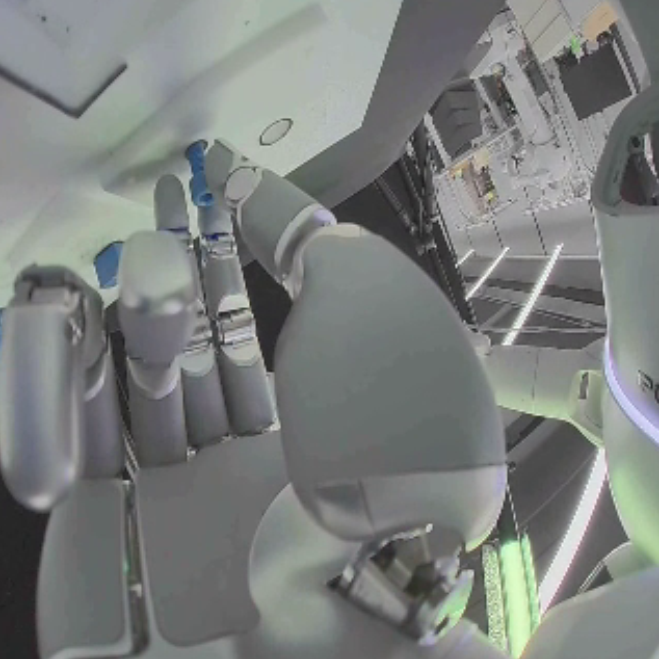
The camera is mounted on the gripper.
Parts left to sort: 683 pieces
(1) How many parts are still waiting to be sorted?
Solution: There are 683 pieces left to sort.
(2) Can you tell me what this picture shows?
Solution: A grey robotic hand holds a small blue object at its fingertips near a pale surface, with part of a robot's body and a brightly lit workspace off to the side.
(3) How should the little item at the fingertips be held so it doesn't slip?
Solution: Gently but firmly, between finger and thumb.
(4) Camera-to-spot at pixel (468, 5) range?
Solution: It's 0.128m away.
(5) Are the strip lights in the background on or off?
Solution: On, glowing white.
